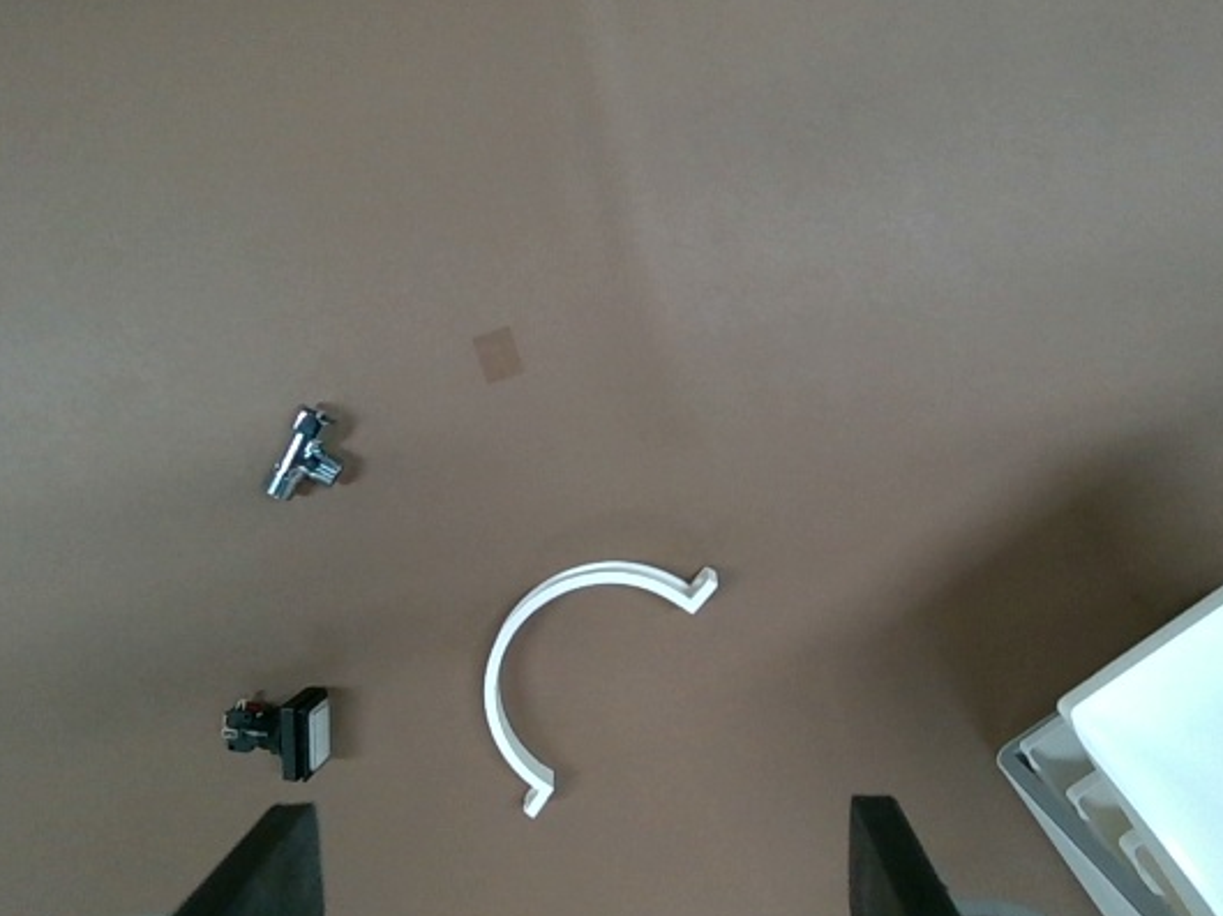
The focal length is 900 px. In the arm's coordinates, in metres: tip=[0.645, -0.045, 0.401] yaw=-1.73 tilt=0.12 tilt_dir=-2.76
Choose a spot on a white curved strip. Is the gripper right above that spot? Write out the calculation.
White curved strip: pixel (497, 684)
Spot straight below the gripper: (591, 459)
Offset right in the picture ≈ -0.066 m
Offset up in the picture ≈ -0.142 m
Picture right, in the arm's axes = (cos(yaw), sin(yaw)) = (cos(-1.73), sin(-1.73)) = (-0.159, -0.987)
Picture up, in the arm's axes = (-sin(yaw), cos(yaw)) = (0.987, -0.159)
Move = offset right * picture right + offset up * picture up = -0.066 * (-0.159, -0.987) + (-0.142) * (0.987, -0.159) = (-0.130, 0.088) m
Target = tip + move = (0.645, -0.045) + (-0.130, 0.088) = (0.515, 0.043) m
Distance to move = sqrt((-0.130)^2 + 0.088^2) = 0.157 m
Lined up (within 0.02 m)? 0.157 >= 0.02, so no
